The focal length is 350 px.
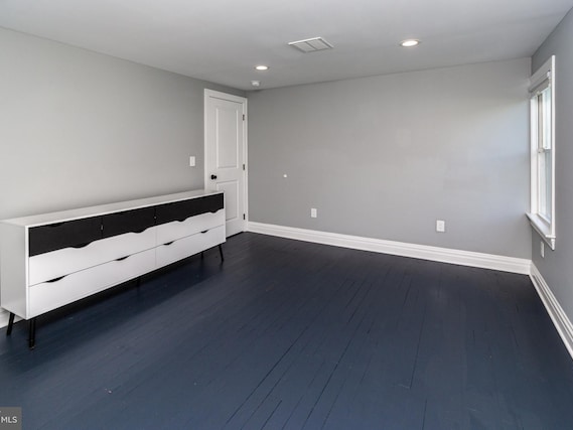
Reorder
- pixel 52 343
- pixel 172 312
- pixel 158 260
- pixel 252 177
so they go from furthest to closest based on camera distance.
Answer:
pixel 252 177
pixel 158 260
pixel 172 312
pixel 52 343

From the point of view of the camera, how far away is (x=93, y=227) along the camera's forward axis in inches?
102

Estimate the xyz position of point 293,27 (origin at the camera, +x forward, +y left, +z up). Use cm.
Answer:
(259, -5, 140)

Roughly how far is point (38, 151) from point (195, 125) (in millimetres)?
1969

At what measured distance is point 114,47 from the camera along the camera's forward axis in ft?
9.82

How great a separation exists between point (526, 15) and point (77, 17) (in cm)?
311

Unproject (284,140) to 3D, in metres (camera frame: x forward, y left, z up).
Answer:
(5.08, 0.03, 1.09)

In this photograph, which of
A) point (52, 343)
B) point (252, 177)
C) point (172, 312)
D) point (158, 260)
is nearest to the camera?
point (52, 343)

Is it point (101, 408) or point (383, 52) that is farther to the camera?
point (383, 52)

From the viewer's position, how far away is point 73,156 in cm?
296

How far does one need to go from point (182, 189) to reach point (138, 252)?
136cm

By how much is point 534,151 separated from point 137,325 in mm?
3994

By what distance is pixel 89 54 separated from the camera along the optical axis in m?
3.04

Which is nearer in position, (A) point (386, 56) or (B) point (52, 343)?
(B) point (52, 343)

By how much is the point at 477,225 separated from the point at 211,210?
118 inches

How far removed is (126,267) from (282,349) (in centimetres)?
157

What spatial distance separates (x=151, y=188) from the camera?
3.77m

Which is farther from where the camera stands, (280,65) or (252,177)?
(252,177)

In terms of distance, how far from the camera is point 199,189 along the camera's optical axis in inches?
177

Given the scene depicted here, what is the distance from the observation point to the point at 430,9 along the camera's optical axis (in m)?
2.33

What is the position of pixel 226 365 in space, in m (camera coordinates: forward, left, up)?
(2.08, 0.37, -0.91)

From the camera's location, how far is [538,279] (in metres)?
3.35

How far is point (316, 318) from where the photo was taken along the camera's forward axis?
8.85 ft
